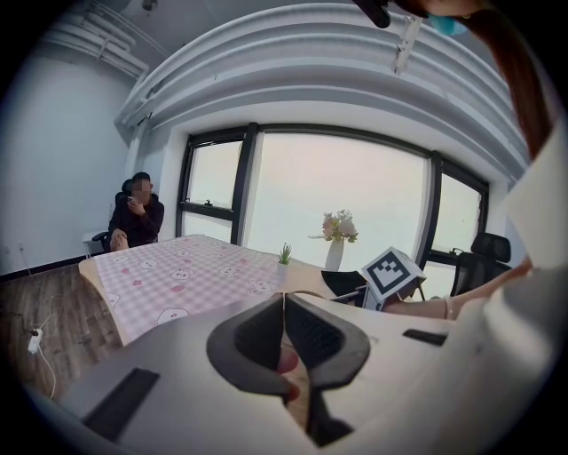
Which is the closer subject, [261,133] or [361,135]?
[361,135]

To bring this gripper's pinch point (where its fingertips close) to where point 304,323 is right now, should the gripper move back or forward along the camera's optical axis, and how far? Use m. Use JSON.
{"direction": "back", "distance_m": 0.031}

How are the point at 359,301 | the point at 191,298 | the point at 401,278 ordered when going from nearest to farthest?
the point at 401,278 < the point at 359,301 < the point at 191,298

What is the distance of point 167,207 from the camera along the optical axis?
1.290m

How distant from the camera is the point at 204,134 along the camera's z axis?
1.271 metres

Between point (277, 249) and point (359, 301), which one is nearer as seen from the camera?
point (359, 301)

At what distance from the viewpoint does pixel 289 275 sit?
0.607 m

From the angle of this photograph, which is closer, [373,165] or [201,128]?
[373,165]

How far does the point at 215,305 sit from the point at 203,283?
0.405 ft

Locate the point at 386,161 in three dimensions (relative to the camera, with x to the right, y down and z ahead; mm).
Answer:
(869, -558, 904)

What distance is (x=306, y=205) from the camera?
44.36 inches

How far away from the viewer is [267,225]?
1241mm

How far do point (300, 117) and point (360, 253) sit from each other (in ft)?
4.084

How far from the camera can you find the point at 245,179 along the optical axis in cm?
114.8

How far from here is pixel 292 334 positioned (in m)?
0.092

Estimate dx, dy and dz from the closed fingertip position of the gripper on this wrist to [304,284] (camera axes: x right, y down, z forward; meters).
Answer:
(0.082, 0.191, 0.428)

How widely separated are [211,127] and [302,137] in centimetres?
98.9

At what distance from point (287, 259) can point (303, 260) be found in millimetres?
598

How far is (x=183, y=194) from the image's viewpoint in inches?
56.28

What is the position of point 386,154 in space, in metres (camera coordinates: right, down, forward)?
(0.876, -0.623, 0.896)

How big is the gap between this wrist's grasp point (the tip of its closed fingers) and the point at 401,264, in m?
0.173

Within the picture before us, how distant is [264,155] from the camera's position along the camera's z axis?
1184 millimetres

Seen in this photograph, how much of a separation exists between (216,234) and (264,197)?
26.06 inches

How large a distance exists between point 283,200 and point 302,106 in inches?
30.09

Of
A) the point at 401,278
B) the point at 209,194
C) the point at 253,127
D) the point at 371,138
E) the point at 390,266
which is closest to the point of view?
the point at 401,278

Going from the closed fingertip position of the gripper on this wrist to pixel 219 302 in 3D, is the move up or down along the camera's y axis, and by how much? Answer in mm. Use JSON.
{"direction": "down", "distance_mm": 173}

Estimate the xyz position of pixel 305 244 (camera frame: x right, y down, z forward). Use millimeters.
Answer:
(193, 155, 1159)
